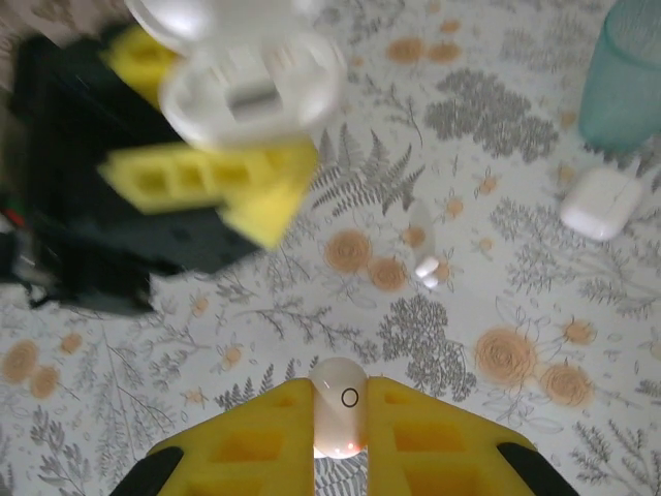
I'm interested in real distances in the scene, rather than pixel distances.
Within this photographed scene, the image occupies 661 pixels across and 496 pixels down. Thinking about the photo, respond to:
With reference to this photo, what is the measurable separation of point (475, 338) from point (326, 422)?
227mm

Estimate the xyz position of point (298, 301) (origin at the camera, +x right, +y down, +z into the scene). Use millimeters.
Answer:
(-29, 45, 342)

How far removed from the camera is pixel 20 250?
0.121 m

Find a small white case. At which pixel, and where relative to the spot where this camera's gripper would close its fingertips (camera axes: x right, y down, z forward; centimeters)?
(601, 202), offset (19.8, -7.0, 20.4)

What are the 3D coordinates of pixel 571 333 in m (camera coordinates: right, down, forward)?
(0.170, 0.061, 0.285)

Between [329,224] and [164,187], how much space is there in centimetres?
24.7

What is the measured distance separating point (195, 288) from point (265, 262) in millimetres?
70

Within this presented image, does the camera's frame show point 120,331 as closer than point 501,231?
No

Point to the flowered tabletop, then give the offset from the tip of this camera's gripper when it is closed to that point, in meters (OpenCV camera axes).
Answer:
(301,311), offset (-0.028, 0.018, 0.245)

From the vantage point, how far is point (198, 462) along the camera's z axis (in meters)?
0.060

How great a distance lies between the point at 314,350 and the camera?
12.66 inches

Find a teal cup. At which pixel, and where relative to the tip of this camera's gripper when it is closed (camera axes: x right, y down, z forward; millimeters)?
(630, 72), offset (190, -148, 163)

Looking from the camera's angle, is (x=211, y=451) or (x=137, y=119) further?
(x=137, y=119)

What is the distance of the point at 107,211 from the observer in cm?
11.9

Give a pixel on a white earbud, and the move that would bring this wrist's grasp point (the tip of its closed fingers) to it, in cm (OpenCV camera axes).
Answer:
(338, 401), offset (0.0, 0.3, 0.7)

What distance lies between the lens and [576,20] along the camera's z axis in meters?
0.397

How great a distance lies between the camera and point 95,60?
0.443 feet

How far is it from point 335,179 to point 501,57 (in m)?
0.209

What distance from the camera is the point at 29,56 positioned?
0.143m

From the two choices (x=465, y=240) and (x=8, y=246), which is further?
(x=465, y=240)

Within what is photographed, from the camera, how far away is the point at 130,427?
0.330m
